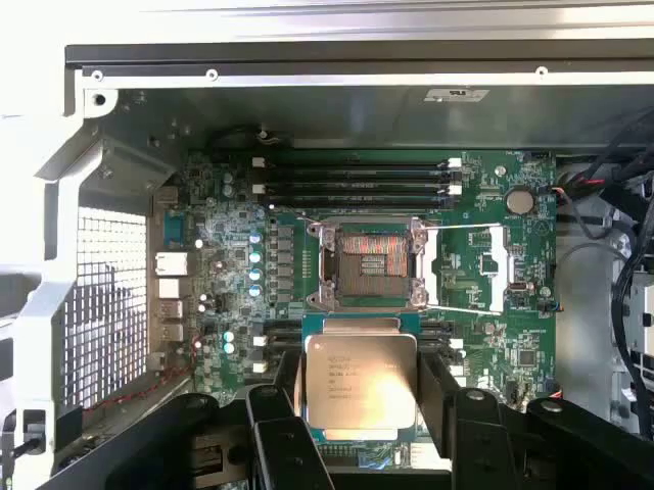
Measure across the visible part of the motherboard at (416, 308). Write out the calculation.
True span ≈ 30.0 cm
Edges: (159, 307), (556, 310)
Span in the image = √((556 - 159)² + (310 - 307)²) = 397 px
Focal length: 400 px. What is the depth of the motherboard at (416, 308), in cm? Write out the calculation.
Distance from the camera = focal length × true span / span in the image = 400 × 30.0 / 397 = 30.2 cm
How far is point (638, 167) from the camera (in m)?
0.304
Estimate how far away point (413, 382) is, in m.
0.138
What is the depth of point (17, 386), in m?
0.174
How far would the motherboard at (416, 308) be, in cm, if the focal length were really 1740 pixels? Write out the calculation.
Distance from the camera = focal length × true span / span in the image = 1740 × 30.0 / 397 = 131.5 cm
